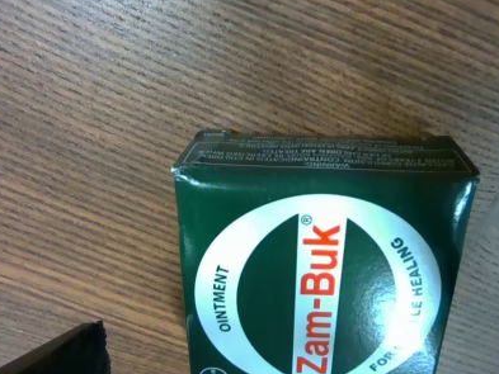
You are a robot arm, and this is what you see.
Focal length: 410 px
Input: Give the vertical distance between the gripper's pointing direction and the green box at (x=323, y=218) in the hand-mounted camera view. Reply in plain English.
Output: Relative to where the jaws point in the wrist view, the green box is 0.030 meters up.
Input: Along the approach axis, how far is the green box ahead of the jaws? Reply in plain English.
Output: Measured along the approach axis, the fingertips are short of the green box by 0.006 meters.
Input: Lateral shift needed to align the end effector with the green box? Reply in plain English.
Output: Seen from the wrist camera, the green box is offset from the fingertips by 0.004 meters right.
